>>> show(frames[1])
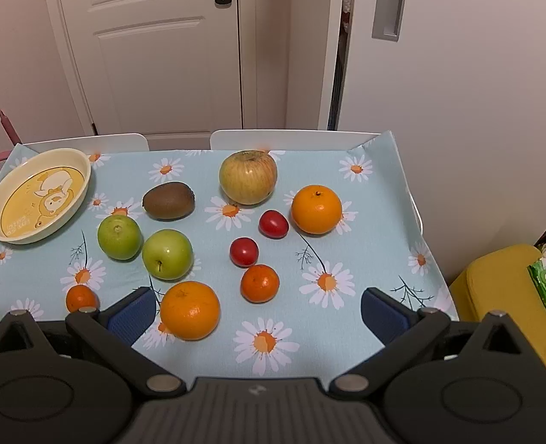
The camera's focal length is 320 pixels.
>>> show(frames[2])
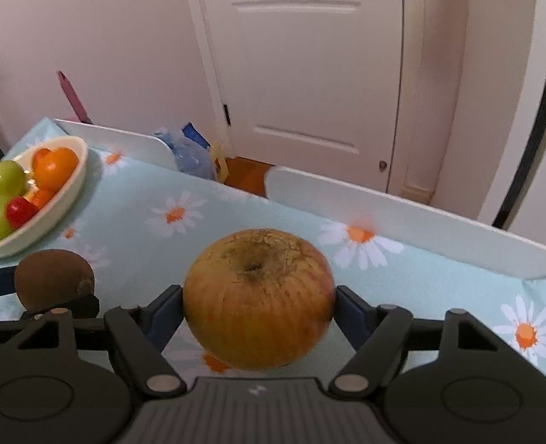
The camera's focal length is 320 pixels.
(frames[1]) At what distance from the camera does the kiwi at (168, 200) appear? 14.7 inches
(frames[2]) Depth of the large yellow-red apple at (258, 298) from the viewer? 4.3 inches
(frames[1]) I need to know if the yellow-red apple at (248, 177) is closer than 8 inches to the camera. nope
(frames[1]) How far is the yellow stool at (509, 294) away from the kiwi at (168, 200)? 33.8 inches
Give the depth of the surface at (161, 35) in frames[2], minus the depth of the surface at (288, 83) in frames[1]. -10.7 inches
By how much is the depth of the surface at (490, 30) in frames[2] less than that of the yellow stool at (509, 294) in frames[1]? 15.8 inches
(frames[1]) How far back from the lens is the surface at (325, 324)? 12.0 inches
